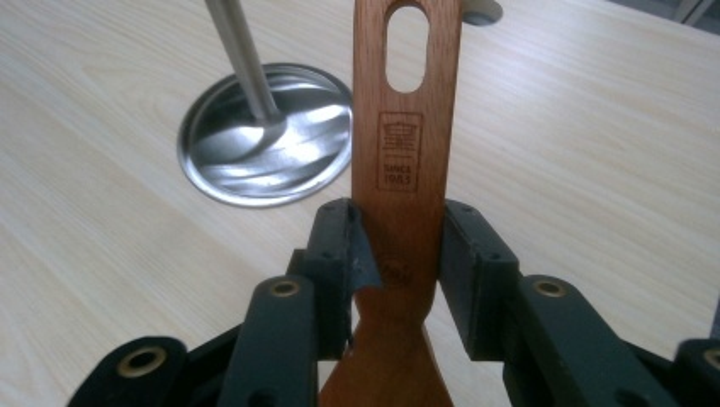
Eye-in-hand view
1. Locate a wooden spatula with one point.
(408, 170)
